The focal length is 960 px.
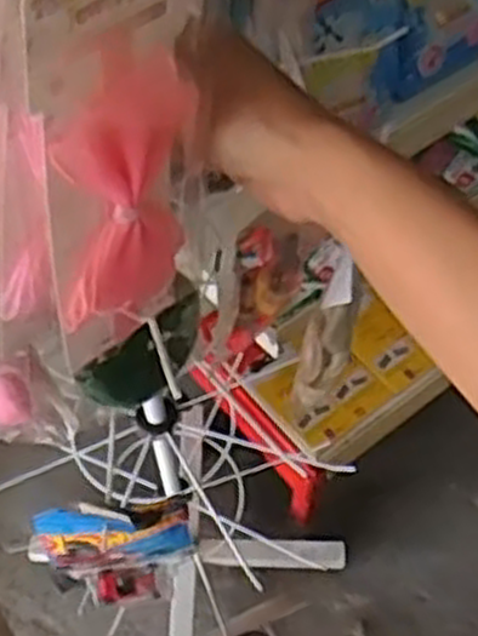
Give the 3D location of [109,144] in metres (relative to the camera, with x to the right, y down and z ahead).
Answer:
(-0.048, -0.064, 0.363)

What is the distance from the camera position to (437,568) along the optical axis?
141.2 centimetres

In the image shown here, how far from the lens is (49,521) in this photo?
0.67m

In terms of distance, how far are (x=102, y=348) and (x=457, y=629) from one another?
1111 mm

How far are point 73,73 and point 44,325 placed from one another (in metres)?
0.12

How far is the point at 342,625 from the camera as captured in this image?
4.527ft

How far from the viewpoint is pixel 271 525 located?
4.659ft

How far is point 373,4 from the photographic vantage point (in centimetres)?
86.5

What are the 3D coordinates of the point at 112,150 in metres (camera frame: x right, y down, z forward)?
(-0.047, -0.062, 0.365)

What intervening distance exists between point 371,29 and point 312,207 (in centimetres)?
52.1

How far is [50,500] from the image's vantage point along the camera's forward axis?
1.54 meters

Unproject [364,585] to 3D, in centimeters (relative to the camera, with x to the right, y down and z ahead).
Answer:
(18.9, 40.5, 141.2)

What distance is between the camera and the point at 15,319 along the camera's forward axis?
41.8 cm

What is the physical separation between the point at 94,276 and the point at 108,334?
0.05 metres

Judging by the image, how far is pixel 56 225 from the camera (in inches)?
14.82

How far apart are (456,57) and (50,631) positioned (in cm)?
97.0

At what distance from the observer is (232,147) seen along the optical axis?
0.42 m
